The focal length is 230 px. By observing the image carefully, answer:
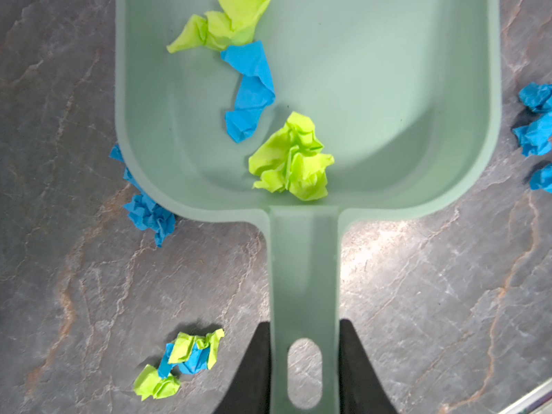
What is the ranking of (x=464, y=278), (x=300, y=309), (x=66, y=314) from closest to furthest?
1. (x=300, y=309)
2. (x=464, y=278)
3. (x=66, y=314)

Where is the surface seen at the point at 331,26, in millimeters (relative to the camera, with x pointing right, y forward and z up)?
(29, 116, 87)

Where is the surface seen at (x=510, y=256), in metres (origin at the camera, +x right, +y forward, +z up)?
(0.166, 0.149, -0.033)

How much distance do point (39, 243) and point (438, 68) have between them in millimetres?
257

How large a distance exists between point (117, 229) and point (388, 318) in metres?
0.20

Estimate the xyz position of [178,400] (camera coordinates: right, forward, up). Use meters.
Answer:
(-0.073, 0.186, -0.136)

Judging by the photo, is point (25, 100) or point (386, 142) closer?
point (386, 142)

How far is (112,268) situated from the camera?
17.1 cm

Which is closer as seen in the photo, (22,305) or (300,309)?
(300,309)

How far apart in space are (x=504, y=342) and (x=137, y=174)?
256mm

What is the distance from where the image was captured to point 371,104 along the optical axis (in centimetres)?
11.5

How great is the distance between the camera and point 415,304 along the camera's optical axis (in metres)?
0.16

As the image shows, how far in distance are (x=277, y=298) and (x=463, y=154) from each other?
8.9 centimetres

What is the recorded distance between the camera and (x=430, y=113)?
0.11 metres

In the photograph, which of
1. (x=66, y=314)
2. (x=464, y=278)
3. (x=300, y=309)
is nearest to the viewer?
(x=300, y=309)

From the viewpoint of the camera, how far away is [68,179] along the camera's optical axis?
0.532 feet

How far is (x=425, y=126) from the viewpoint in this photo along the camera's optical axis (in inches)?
4.23

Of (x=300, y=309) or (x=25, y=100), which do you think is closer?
(x=300, y=309)

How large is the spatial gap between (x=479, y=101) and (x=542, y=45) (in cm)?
11.2

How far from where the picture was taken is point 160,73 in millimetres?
115

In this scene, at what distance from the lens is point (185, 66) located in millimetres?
121

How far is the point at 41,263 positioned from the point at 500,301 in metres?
0.32

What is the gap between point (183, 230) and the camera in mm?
163
